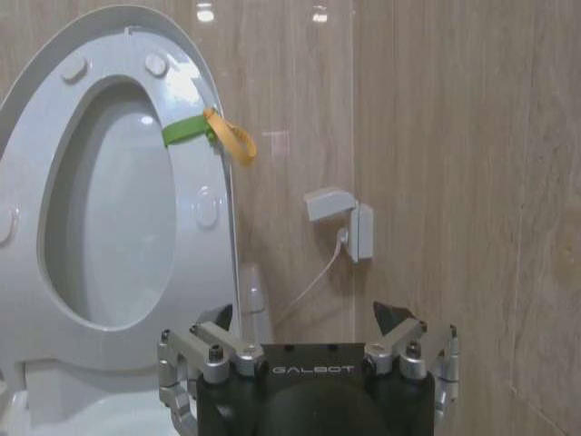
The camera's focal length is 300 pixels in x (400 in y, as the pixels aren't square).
What's the distance from my viewpoint to pixel (398, 287), in mm? Digits only.
Answer:
629
Pixel (496, 60) is how far from the camera, in mm? Digits only.
Answer:
350
What is the depth value of pixel (9, 376), in mm? Digits only.
Answer:
450
From this vantage point, how far off is pixel (72, 403), in mm? Digits only.
Answer:
477
Tell me how far into the scene pixel (34, 153) sits, measured from the camera. Give it in mm. Digits only.
Answer:
458
